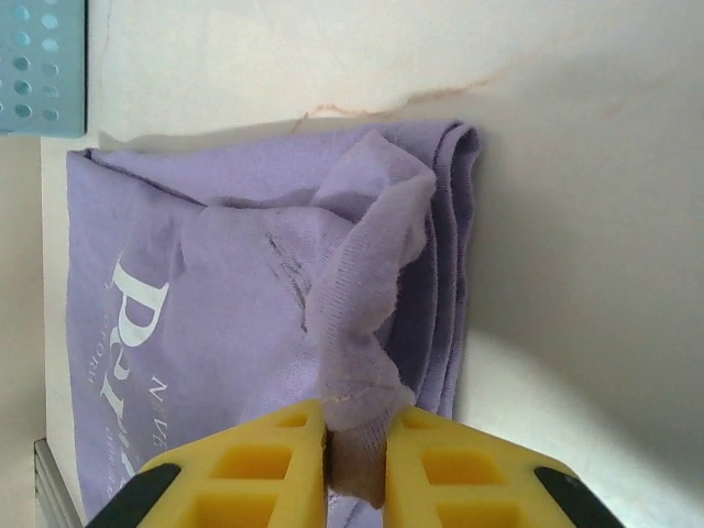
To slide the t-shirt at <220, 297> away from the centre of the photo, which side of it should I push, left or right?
right
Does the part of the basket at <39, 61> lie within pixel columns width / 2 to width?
no
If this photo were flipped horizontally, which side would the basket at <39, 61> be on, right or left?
right
